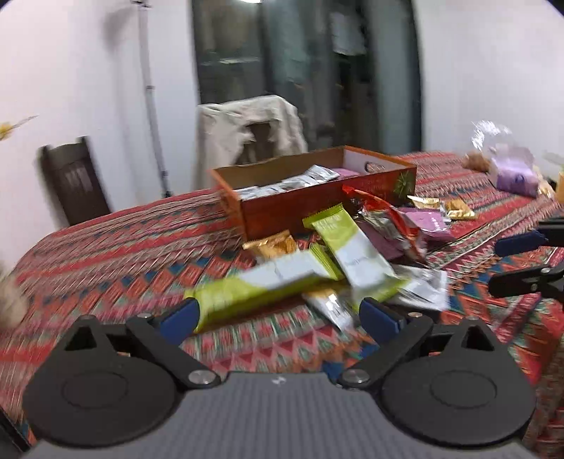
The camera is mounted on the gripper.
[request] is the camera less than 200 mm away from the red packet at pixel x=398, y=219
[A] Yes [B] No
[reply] B
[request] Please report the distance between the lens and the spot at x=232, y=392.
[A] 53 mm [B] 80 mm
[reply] A
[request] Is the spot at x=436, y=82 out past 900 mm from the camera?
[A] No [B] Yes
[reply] B
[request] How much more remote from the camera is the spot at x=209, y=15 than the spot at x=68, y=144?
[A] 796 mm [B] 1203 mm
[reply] A
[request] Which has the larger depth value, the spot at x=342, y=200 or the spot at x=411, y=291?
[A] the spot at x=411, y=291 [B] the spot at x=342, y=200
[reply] B
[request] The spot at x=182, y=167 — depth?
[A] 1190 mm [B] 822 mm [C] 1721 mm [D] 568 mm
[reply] C
